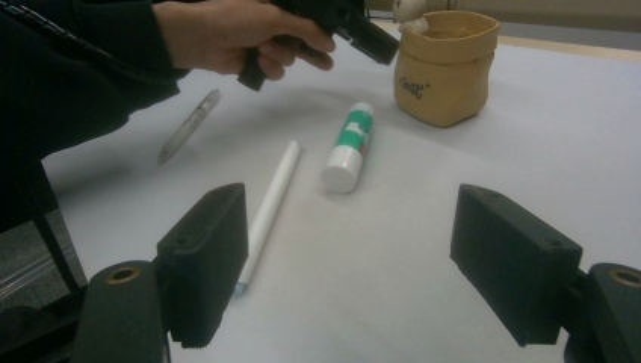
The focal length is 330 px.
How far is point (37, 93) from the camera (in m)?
0.235
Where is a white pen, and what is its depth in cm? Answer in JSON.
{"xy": [263, 218], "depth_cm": 22.3}
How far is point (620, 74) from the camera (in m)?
0.324
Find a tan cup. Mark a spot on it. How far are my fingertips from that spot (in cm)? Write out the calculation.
Where the fingertips would meet: at (345, 200), depth ~ 11.2 cm
Tan cup: at (446, 56), depth ~ 25.0 cm
Forward = object depth - fingertip depth = 25.0 - 11.2 = 13.8 cm
Right of the fingertips ~ 8.8 cm
Down from the fingertips ~ -10.2 cm
Distance = sqrt(forward**2 + right**2 + down**2) = sqrt(13.8**2 + 8.8**2 + (-10.2)**2) = 19.3 cm
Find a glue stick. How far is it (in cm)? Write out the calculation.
Position in the image: (340, 170)
Edges: (336, 143), (365, 153)
Size in the image = sqrt((365 - 336)**2 + (153 - 143)**2) = 31 px
True size ~ 2.3 cm
Depth = focal length * true size / size in the image = 330 * 2.3 / 31 = 24.5 cm
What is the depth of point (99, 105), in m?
0.259
